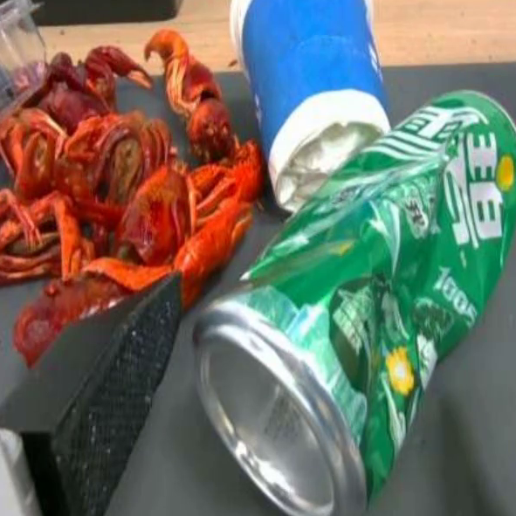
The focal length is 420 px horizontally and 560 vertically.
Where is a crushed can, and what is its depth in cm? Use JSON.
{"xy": [377, 300], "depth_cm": 11.1}
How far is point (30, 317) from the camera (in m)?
0.148
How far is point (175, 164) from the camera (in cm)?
19.8
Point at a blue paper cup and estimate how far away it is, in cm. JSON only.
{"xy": [311, 73], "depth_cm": 20.6}
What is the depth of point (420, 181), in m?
0.135
